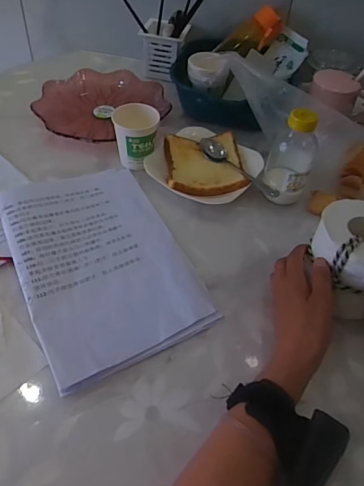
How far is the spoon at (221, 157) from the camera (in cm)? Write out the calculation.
Edge pixels: (200, 139), (273, 197)
Actual size across the view ~ 14.5 cm
Size in the image = sqrt((273 - 200)**2 + (197 - 139)**2) = 93 px
Focal length ~ 400 px
Distance from the camera = focal length * actual size / size in the image = 400 * 14.5 / 93 = 62.4 cm
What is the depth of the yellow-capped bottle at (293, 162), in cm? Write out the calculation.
Edge pixels: (307, 108), (276, 203)
Actual size across the view ~ 14.1 cm
Size in the image = sqrt((307 - 276)**2 + (203 - 108)**2) = 100 px
Distance from the camera = focal length * actual size / size in the image = 400 * 14.1 / 100 = 56.4 cm
